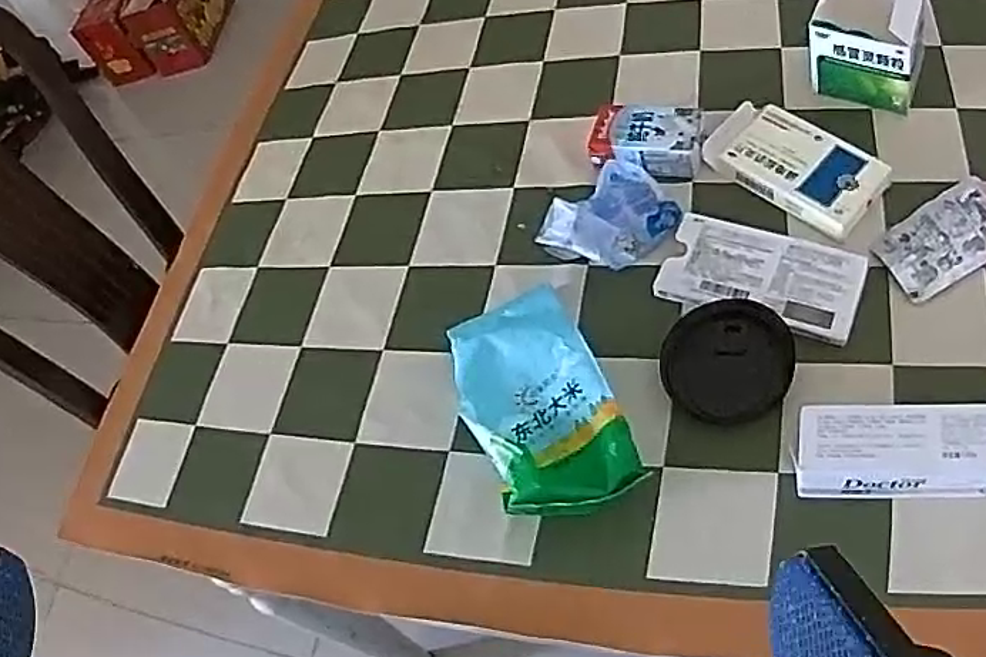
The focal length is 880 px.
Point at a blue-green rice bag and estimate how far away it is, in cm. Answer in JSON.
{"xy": [545, 404], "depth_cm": 56.9}
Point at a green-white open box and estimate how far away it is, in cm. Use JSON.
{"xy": [865, 43], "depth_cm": 59.5}
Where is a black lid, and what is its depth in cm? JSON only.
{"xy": [725, 362], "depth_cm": 56.4}
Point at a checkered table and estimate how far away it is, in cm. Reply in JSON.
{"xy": [351, 185], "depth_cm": 79.9}
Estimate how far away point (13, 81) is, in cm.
247.1
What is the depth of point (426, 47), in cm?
87.9
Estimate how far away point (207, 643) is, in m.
1.407
